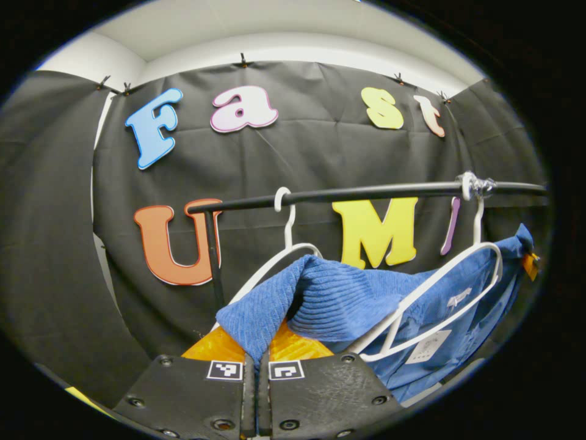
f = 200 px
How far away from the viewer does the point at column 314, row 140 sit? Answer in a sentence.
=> The point at column 314, row 140 lies at roughly 56.9cm from the camera.
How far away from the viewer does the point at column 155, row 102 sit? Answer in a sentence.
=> The point at column 155, row 102 lies at roughly 46.6cm from the camera.
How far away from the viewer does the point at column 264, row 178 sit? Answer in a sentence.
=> The point at column 264, row 178 lies at roughly 54.5cm from the camera.
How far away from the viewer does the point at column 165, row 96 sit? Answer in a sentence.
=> The point at column 165, row 96 lies at roughly 47.2cm from the camera.
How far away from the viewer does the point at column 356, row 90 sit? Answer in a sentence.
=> The point at column 356, row 90 lies at roughly 59.1cm from the camera.
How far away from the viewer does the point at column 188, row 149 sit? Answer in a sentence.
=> The point at column 188, row 149 lies at roughly 50.3cm from the camera.
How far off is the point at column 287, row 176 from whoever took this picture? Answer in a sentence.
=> As far as I can tell, the point at column 287, row 176 is 55.3cm from the camera.
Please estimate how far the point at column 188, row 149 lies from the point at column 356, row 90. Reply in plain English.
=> Straight-line distance, the point at column 188, row 149 to the point at column 356, row 90: 69.1cm.
